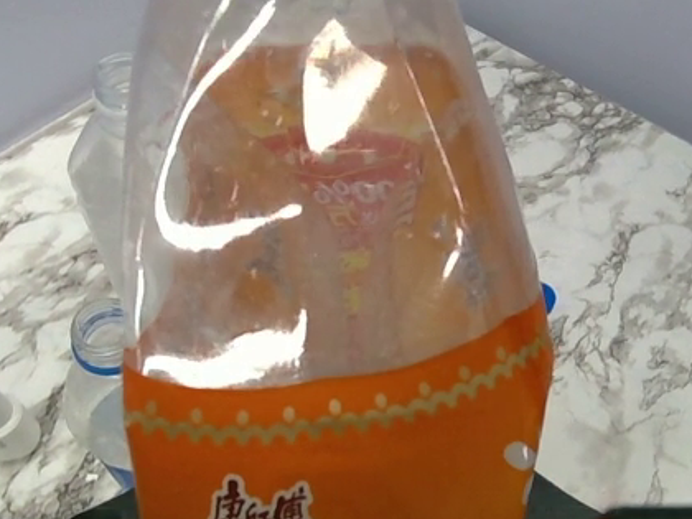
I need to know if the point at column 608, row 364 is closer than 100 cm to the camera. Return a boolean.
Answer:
true
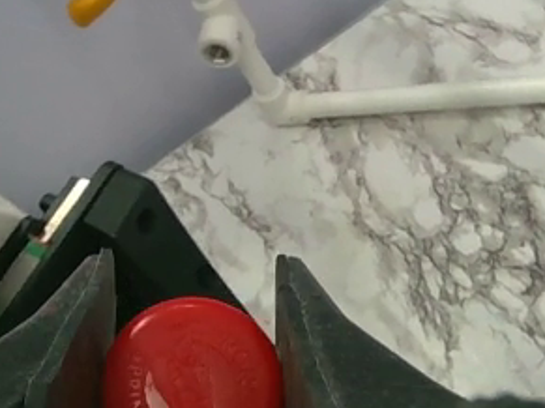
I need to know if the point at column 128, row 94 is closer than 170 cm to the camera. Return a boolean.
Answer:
true
